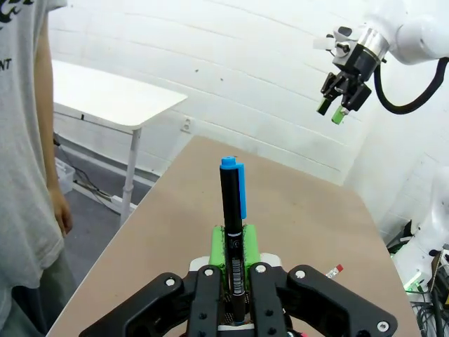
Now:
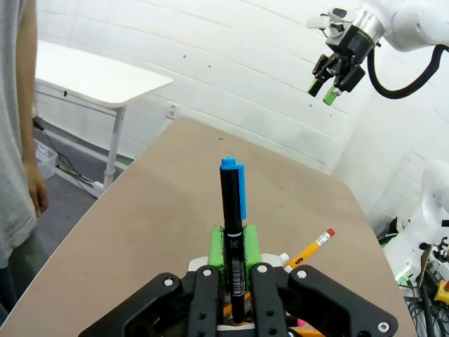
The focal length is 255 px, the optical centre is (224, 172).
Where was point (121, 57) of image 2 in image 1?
[134, 73]
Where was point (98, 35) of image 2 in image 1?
[110, 52]
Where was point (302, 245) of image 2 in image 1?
[312, 256]
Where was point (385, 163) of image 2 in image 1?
[398, 167]
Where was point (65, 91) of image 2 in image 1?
[82, 115]
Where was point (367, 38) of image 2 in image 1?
[373, 56]
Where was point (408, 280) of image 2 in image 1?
[419, 286]
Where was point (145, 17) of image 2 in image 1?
[155, 32]
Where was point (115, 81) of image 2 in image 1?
[130, 102]
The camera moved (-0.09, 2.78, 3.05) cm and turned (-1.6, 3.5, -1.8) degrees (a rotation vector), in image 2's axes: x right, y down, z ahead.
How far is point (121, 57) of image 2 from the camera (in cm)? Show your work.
Match in image 1: (134, 73)
Lens distortion: too large to triangulate
Depth by eye ≈ 151.5 cm
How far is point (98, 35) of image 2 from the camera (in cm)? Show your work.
Match in image 1: (110, 52)
Lens distortion: too large to triangulate
Depth by eye ≈ 143.6 cm
